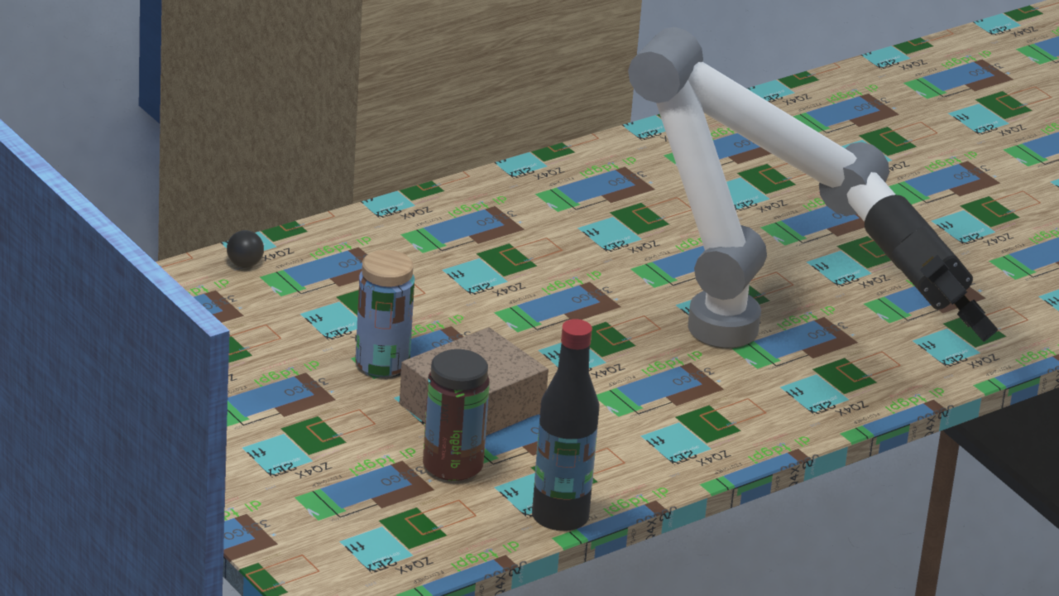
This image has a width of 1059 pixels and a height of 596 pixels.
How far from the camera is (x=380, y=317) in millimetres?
3857

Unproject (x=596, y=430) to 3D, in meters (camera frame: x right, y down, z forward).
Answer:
(0.068, 0.134, 3.643)

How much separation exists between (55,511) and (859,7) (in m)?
3.415

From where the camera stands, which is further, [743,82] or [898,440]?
[743,82]

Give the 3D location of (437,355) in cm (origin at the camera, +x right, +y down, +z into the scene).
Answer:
(-9.6, 6.0, 371.1)

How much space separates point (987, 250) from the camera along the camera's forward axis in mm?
4219

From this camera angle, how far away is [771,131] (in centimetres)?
395.8

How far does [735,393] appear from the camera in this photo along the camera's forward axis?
3.925m

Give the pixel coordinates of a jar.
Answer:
(456, 415)

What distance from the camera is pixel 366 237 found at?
4148 mm

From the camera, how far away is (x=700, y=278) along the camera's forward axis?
3970 millimetres

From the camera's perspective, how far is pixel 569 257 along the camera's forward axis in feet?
13.592

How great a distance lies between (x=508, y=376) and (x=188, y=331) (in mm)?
643

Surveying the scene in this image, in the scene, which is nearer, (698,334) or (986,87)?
(698,334)

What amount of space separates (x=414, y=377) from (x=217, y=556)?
52.2 centimetres

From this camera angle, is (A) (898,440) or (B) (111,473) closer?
(B) (111,473)

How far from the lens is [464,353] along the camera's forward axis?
3.717m

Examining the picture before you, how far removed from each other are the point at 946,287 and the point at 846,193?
0.728 feet
